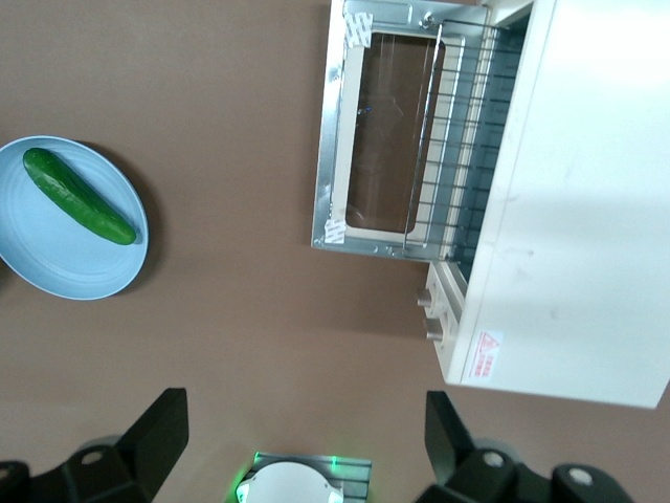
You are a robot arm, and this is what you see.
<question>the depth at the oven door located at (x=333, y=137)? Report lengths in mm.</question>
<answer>480 millimetres</answer>
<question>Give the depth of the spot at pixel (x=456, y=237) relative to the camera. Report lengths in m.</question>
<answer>0.502 metres</answer>
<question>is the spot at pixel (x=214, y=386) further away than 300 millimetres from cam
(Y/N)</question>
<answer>Y</answer>
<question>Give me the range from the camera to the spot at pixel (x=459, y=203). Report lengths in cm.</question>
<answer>49.1 centimetres</answer>
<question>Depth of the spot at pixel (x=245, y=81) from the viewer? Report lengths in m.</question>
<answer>0.487 metres</answer>
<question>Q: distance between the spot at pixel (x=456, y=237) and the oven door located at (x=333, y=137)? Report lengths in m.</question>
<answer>0.194 metres</answer>
